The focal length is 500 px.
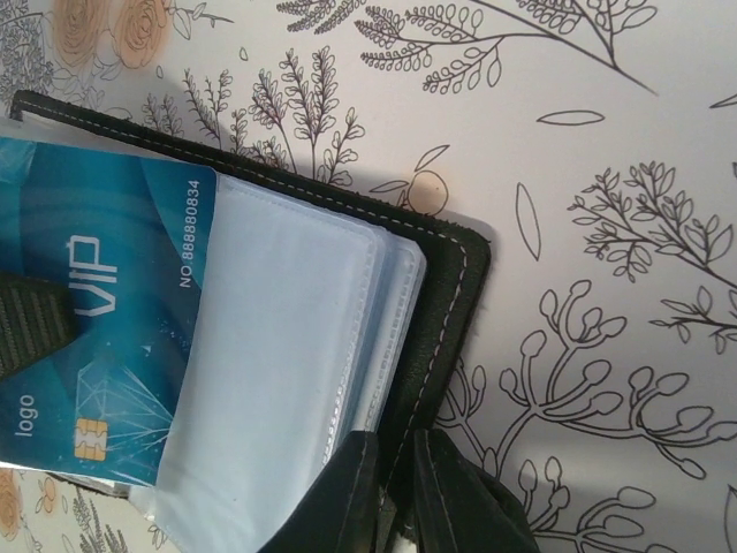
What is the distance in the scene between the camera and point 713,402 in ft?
0.232

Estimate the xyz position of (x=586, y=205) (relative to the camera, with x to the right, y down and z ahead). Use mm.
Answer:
(37, -12, 81)

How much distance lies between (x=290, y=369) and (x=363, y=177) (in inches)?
1.71

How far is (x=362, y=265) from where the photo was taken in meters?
0.092

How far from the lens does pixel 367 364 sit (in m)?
0.096

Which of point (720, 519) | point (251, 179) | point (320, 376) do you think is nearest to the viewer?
point (720, 519)

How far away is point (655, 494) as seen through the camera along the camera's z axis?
0.246 ft

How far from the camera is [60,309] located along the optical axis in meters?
0.124

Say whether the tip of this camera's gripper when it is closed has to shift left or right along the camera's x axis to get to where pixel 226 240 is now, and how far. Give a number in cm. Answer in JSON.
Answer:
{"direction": "left", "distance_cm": 3.9}

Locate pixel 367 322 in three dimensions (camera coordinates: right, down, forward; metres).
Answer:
(0.000, 0.009, 0.093)

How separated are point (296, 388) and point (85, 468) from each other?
72 mm

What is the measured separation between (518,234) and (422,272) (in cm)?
1.9

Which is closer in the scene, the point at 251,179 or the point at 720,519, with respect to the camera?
the point at 720,519

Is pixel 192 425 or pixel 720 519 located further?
pixel 192 425

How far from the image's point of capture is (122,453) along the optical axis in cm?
13.0

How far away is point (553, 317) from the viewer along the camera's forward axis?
84 mm

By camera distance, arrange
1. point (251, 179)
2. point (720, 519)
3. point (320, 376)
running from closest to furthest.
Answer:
point (720, 519)
point (320, 376)
point (251, 179)

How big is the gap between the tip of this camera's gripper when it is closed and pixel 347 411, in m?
0.014

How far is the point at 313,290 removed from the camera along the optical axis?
0.098m

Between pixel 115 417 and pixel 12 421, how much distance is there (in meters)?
0.027

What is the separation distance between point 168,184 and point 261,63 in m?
0.038

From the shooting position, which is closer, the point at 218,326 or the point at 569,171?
the point at 569,171

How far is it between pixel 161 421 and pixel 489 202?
9.7 centimetres

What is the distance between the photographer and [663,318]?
7.5cm

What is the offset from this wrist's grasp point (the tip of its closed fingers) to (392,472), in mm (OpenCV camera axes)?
(-2, 4, 2)

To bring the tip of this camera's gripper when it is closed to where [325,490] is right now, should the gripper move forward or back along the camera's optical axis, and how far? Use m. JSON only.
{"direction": "back", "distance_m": 0.026}

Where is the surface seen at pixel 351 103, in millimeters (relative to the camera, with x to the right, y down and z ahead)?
(-4, -38, 110)
